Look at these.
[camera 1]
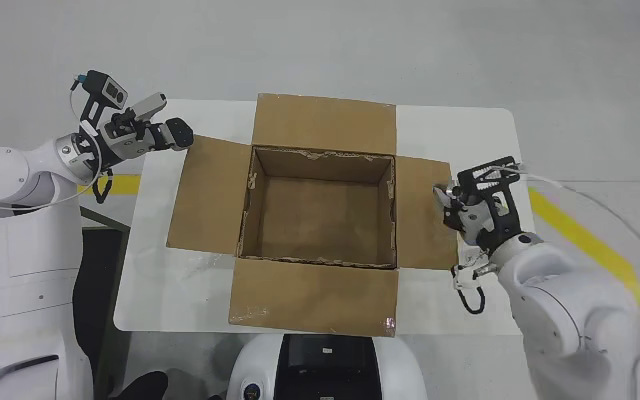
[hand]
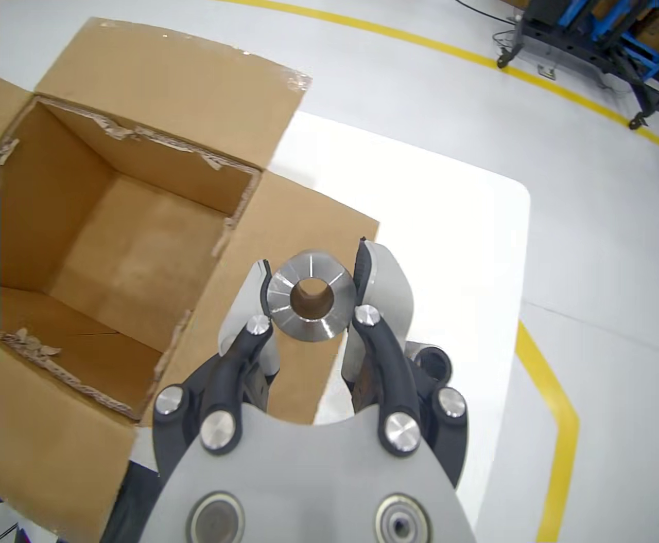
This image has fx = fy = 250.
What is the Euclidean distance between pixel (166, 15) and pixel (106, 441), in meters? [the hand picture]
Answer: around 2.292 metres
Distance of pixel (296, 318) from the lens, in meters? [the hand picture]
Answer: around 0.102 metres
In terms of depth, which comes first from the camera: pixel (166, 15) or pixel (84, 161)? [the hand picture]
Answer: pixel (84, 161)
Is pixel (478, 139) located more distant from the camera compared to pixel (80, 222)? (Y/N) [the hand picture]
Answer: Y
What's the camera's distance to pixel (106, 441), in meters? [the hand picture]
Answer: around 0.168 metres
